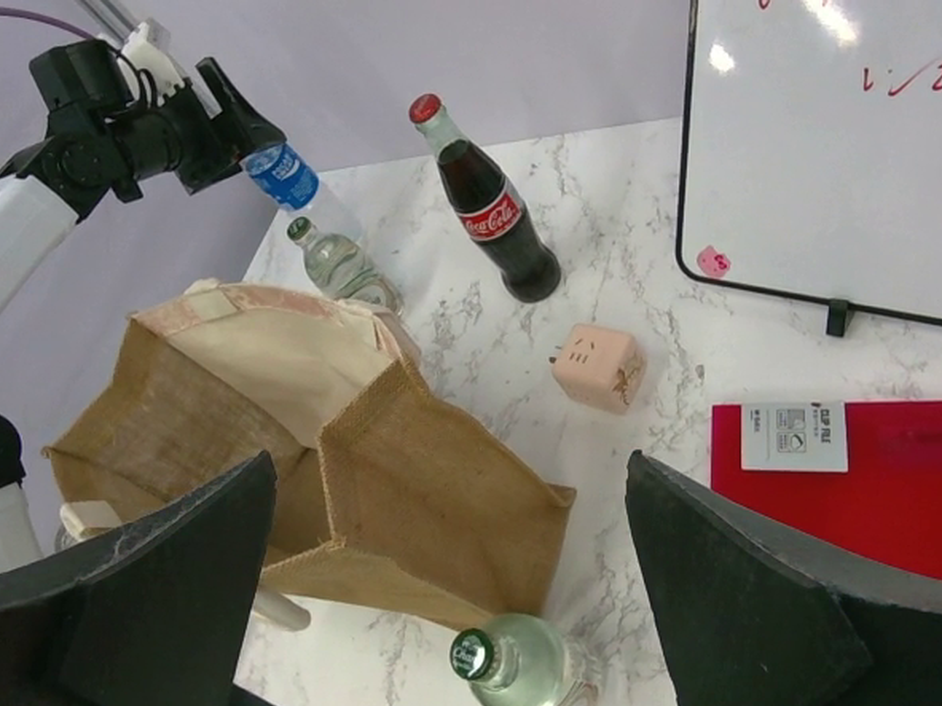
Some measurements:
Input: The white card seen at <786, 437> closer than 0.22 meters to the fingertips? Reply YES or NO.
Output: NO
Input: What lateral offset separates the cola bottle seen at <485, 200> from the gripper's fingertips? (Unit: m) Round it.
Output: Right 0.03 meters
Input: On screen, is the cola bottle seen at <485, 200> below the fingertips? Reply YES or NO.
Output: NO
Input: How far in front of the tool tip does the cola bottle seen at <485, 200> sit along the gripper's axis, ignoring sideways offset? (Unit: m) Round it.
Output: Roughly 0.40 meters
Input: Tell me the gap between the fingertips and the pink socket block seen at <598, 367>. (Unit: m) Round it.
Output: Roughly 0.39 meters
